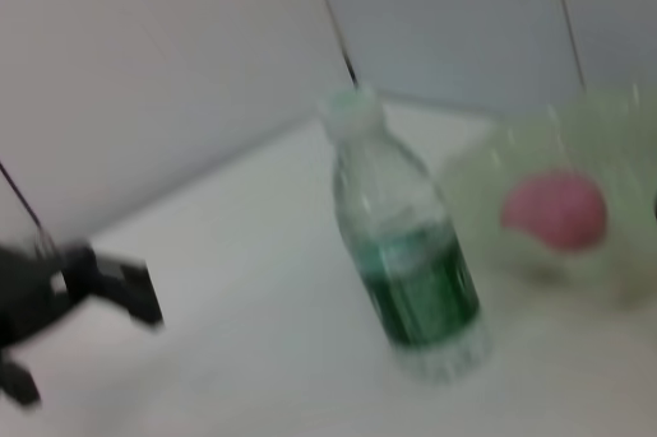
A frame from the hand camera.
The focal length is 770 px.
1. Can you estimate how wide the bottle actually is (cm)? Answer in JSON.
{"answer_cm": 5.6}
2. Give the depth of the bottle relative to the camera. (Unit: cm) Answer in JSON.
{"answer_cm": 40.3}
